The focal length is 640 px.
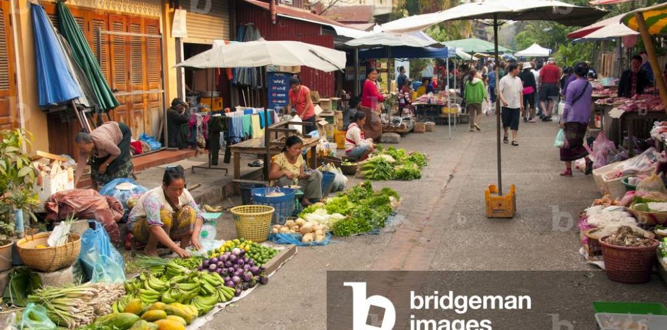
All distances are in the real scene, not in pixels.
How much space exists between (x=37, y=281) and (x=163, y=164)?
6557mm

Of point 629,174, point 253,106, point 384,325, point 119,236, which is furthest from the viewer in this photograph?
point 253,106

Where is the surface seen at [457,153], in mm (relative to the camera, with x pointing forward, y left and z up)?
(15188, -2937, 279)

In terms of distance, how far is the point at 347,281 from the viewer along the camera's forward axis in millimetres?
6492

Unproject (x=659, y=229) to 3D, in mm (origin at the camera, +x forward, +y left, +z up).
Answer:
(6539, -3314, -655)

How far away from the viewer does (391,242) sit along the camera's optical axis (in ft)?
26.2

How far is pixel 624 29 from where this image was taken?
38.2ft

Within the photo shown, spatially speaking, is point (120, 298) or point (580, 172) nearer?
point (120, 298)

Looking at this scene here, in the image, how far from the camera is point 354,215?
852 centimetres

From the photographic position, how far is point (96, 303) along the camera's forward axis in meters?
5.52

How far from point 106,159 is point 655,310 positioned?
6.91 metres

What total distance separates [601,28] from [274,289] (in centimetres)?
914

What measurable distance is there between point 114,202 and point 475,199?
5404mm

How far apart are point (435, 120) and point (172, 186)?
1624 cm

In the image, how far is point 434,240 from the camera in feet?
26.3

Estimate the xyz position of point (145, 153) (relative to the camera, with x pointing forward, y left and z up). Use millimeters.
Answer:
(12664, 3697, 219)

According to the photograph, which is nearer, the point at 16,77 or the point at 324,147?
the point at 16,77

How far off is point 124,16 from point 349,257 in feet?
24.5

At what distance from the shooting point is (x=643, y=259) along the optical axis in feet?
19.8

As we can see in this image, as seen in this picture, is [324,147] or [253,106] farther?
[253,106]

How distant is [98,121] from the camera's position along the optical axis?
1104 centimetres

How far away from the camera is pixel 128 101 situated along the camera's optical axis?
12492 millimetres

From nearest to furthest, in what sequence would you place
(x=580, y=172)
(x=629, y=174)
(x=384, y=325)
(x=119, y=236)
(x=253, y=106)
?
(x=384, y=325), (x=119, y=236), (x=629, y=174), (x=580, y=172), (x=253, y=106)
